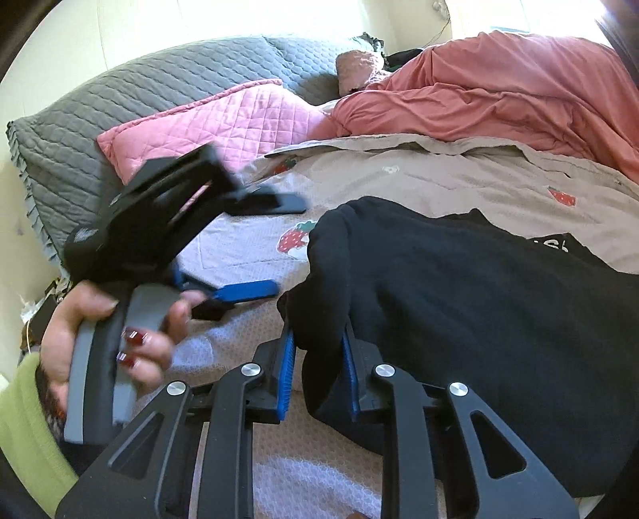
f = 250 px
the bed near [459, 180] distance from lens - 321 millimetres
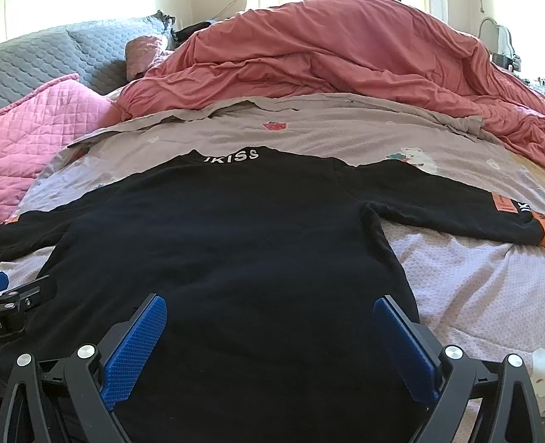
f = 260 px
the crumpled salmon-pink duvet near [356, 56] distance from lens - 598 millimetres
